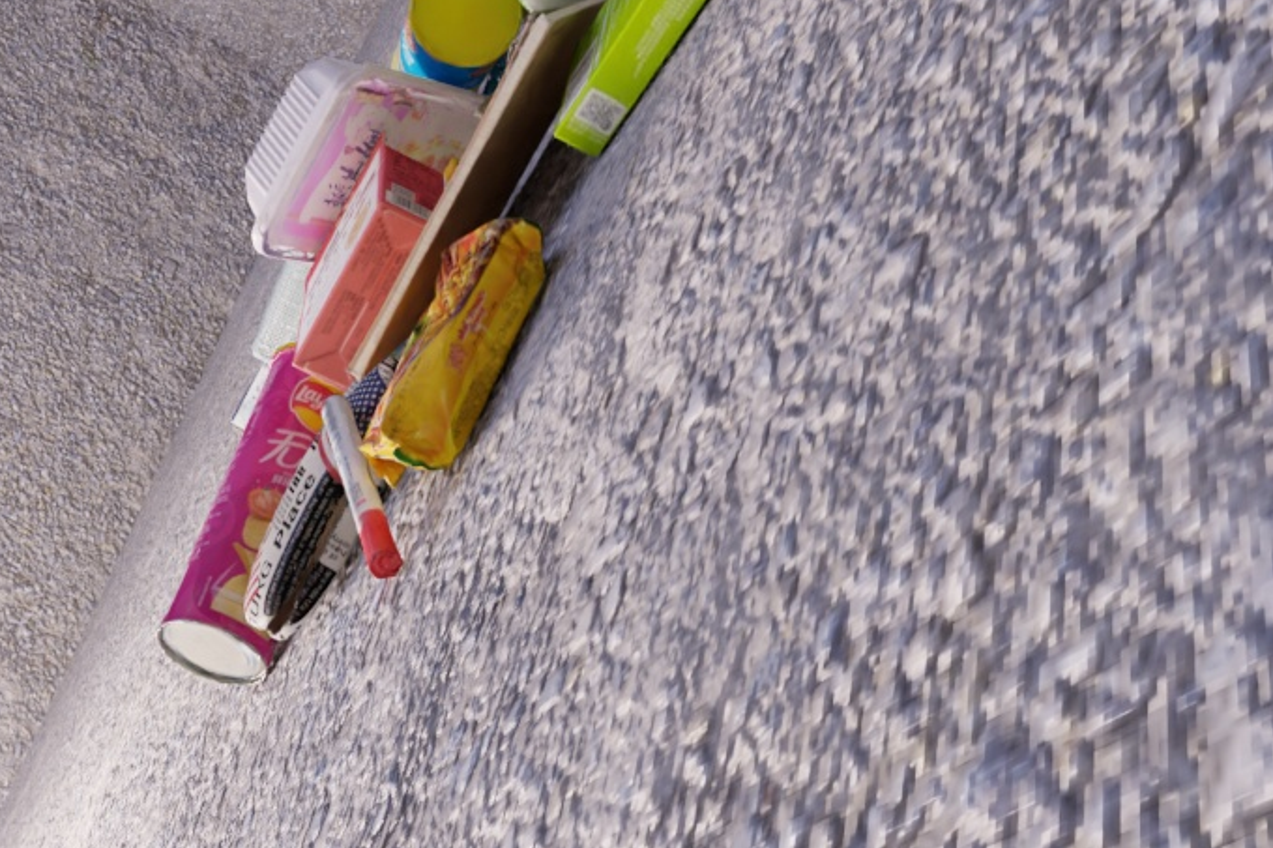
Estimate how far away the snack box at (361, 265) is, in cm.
100.5
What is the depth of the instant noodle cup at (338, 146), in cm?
109.5
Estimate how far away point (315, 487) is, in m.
0.90
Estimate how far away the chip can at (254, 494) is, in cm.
105.0
